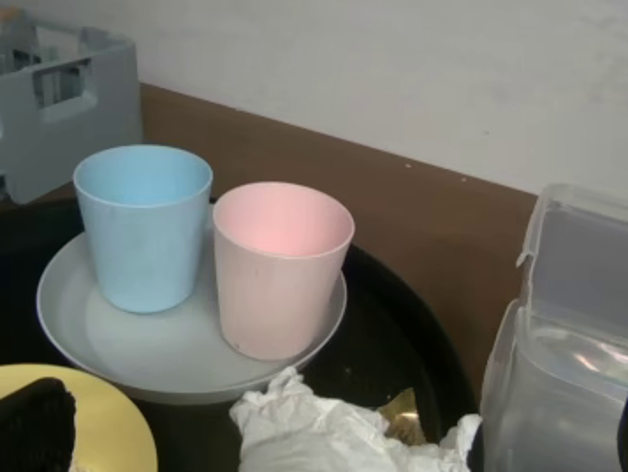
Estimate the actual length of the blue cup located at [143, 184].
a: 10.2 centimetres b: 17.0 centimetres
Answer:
a: 10.2 centimetres
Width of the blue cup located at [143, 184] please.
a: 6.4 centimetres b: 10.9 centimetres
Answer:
a: 6.4 centimetres
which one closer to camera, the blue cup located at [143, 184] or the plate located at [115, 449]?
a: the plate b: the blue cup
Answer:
a: the plate
